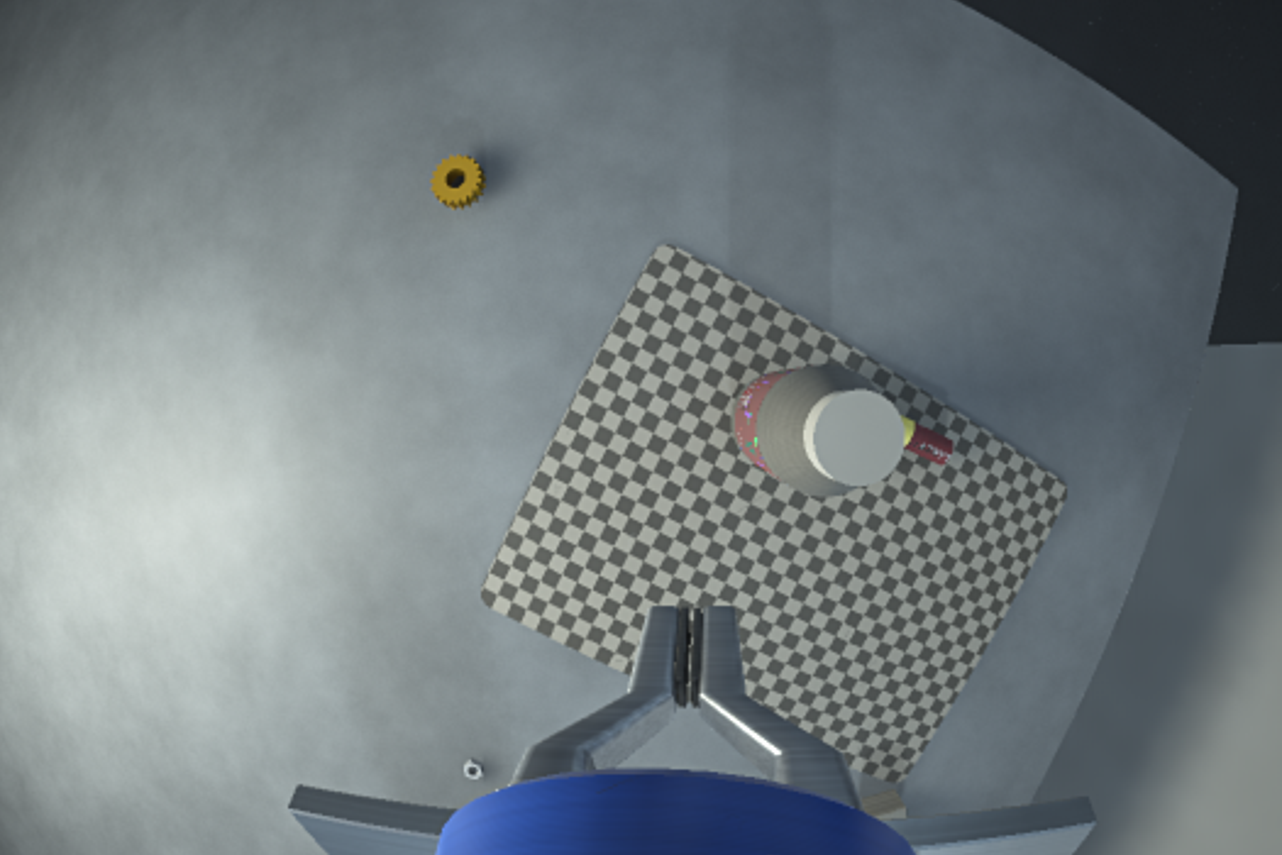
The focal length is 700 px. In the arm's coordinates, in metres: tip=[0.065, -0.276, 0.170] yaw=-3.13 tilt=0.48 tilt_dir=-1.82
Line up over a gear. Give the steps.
Gear: pixel (467, 189)
Spot straight below the gripper: (665, 493)
Error right in the picture ≈ -0.094 m
Error up in the picture ≈ 0.150 m
Picture right, in the arm's axes = (cos(yaw), sin(yaw)) = (cos(-3.13), sin(-3.13)) = (-1.000, -0.012)
Picture up, in the arm's axes = (-sin(yaw), cos(yaw)) = (0.012, -1.000)
Move = error right × picture right + error up × picture up = -0.094 × (-1.000, -0.012) + 0.150 × (0.012, -1.000) = (0.096, -0.149) m
Target = tip + move = (0.065, -0.276) + (0.096, -0.149) = (0.161, -0.425) m
Distance to move = √(0.096² + (-0.149)²) = 0.177 m
Lined up before moving (within 0.02 m)? 0.177 ≥ 0.02, so no
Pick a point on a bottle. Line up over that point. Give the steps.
Bottle: pixel (831, 433)
Spot straight below the gripper: (665, 493)
Error right in the picture ≈ 0.047 m
Error up in the picture ≈ 0.036 m
Picture right, in the arm's axes = (cos(yaw), sin(yaw)) = (cos(-3.13), sin(-3.13)) = (-1.000, -0.012)
Picture up, in the arm's axes = (-sin(yaw), cos(yaw)) = (0.012, -1.000)
Move = error right × picture right + error up × picture up = 0.047 × (-1.000, -0.012) + 0.036 × (0.012, -1.000) = (-0.047, -0.037) m
Target = tip + move = (0.065, -0.276) + (-0.047, -0.037) = (0.018, -0.313) m
Distance to move = √((-0.047)² + (-0.037)²) = 0.060 m
Lined up before moving (within 0.02 m)? 0.060 ≥ 0.02, so no
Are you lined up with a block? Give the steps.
Block: pixel (885, 804)
Spot straight below the gripper: (665, 493)
Error right in the picture ≈ 0.117 m
Error up in the picture ≈ -0.182 m
Picture right, in the arm's axes = (cos(yaw), sin(yaw)) = (cos(-3.13), sin(-3.13)) = (-1.000, -0.012)
Picture up, in the arm's axes = (-sin(yaw), cos(yaw)) = (0.012, -1.000)
Move = error right × picture right + error up × picture up = 0.117 × (-1.000, -0.012) + (-0.182) × (0.012, -1.000) = (-0.119, 0.181) m
Target = tip + move = (0.065, -0.276) + (-0.119, 0.181) = (-0.054, -0.095) m
Distance to move = √((-0.119)² + 0.181²) = 0.217 m
Lined up (within 0.02 m)? 0.217 ≥ 0.02, so no
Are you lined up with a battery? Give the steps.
Battery: pixel (926, 443)
Spot straight below the gripper: (665, 493)
Error right in the picture ≈ 0.128 m
Error up in the picture ≈ 0.024 m
Picture right, in the arm's axes = (cos(yaw), sin(yaw)) = (cos(-3.13), sin(-3.13)) = (-1.000, -0.012)
Picture up, in the arm's axes = (-sin(yaw), cos(yaw)) = (0.012, -1.000)
Move = error right × picture right + error up × picture up = 0.128 × (-1.000, -0.012) + 0.024 × (0.012, -1.000) = (-0.128, -0.026) m
Target = tip + move = (0.065, -0.276) + (-0.128, -0.026) = (-0.063, -0.302) m
Distance to move = √((-0.128)² + (-0.026)²) = 0.131 m
Lined up (within 0.02 m)? 0.131 ≥ 0.02, so no
